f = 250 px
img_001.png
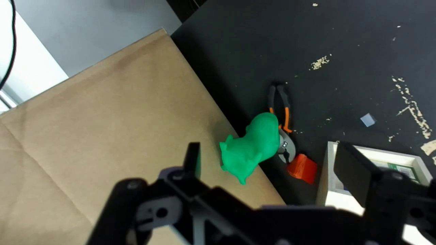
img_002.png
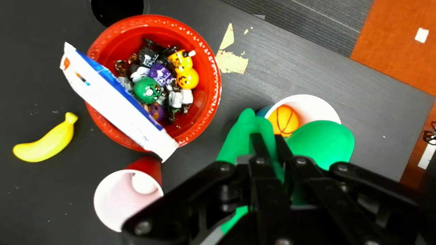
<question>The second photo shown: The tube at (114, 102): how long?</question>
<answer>Approximately 17.6 centimeters</answer>
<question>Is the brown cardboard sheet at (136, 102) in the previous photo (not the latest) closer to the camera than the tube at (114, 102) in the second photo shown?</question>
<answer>No</answer>
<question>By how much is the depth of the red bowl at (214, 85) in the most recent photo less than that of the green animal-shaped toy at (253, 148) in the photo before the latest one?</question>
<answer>9.4 centimeters</answer>
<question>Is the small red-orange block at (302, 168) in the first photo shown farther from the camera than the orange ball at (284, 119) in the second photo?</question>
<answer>Yes</answer>
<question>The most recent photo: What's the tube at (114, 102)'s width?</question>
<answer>Approximately 4.3 centimeters</answer>
